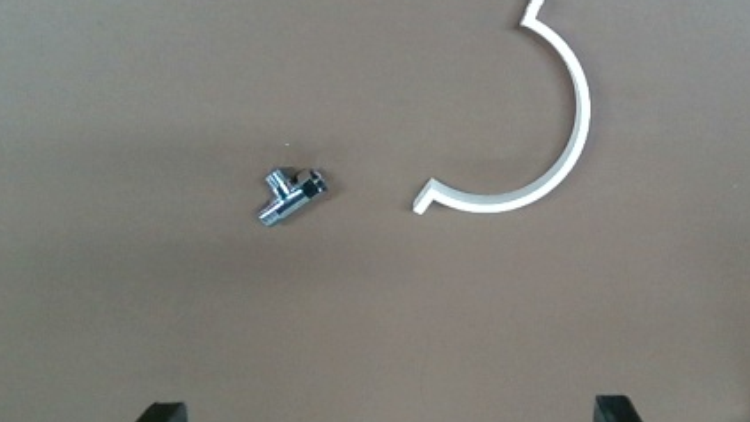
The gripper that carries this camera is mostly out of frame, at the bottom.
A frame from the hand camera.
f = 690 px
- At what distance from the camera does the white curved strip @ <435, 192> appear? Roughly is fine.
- 22 inches
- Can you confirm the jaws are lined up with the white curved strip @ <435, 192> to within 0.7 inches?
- yes
